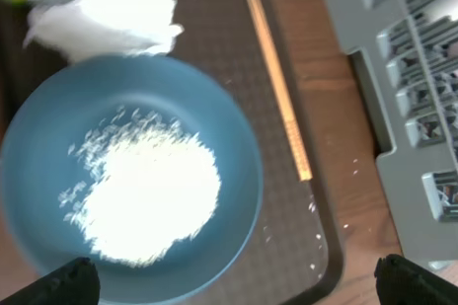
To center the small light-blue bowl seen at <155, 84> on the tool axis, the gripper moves 7.2 centimeters to the left and 0.6 centimeters up.
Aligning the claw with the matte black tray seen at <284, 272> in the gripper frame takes 5.4 centimeters to the right and 19.1 centimeters down.
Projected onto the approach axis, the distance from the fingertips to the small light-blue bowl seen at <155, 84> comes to 22.0 centimeters.
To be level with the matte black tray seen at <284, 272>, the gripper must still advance 18.8 centimeters.
